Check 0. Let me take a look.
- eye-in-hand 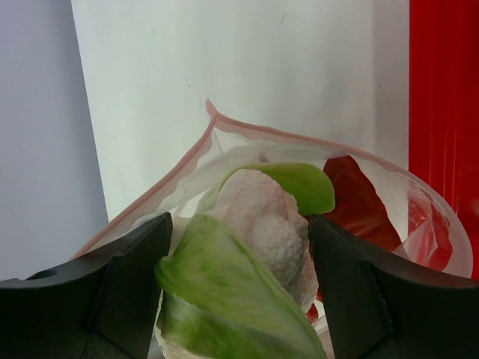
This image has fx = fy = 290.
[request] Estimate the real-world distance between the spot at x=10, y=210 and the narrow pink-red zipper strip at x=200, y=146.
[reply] around 42.2 cm
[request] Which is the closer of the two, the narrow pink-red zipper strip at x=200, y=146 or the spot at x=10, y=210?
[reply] the narrow pink-red zipper strip at x=200, y=146
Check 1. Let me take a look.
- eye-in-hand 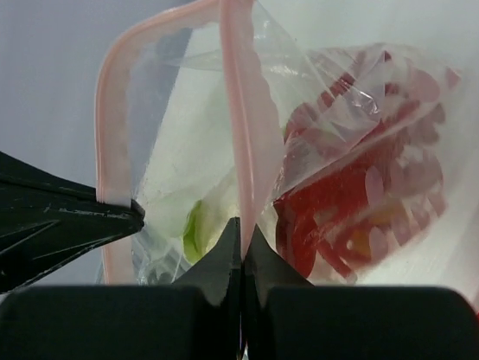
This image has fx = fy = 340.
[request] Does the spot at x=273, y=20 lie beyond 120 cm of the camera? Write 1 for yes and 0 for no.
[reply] 0
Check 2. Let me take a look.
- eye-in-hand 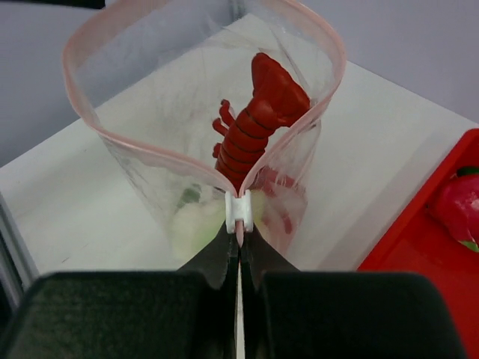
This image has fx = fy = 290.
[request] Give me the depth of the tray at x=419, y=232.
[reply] around 40.6 cm
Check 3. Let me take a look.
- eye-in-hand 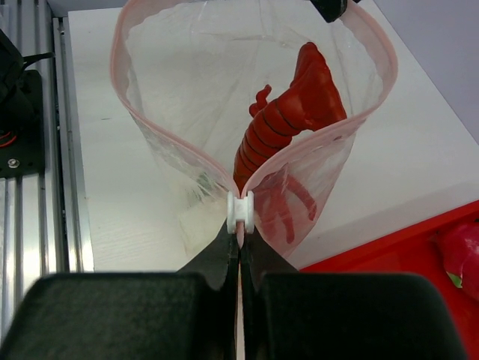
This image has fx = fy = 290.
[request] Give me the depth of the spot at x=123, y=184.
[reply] around 43.7 cm
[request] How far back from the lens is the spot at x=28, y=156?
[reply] around 42.6 cm
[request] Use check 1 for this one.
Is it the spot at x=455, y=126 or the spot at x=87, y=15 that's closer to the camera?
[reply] the spot at x=455, y=126
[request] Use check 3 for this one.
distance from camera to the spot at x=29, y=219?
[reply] around 39.5 cm
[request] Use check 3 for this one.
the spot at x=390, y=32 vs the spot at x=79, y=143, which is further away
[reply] the spot at x=390, y=32
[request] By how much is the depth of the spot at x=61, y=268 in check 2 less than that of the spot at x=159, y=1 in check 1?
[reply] 18.8 cm
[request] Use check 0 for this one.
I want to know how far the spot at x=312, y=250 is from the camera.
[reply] around 14.2 cm
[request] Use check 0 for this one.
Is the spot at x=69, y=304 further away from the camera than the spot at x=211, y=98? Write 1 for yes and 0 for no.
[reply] 0
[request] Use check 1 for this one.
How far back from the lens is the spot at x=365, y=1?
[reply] around 44.2 cm
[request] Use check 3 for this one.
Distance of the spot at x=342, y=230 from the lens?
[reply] around 44.8 cm
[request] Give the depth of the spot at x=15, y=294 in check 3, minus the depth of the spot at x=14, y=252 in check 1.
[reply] 18.8 cm
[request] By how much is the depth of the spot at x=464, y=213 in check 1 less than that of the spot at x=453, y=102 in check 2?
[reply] 15.1 cm
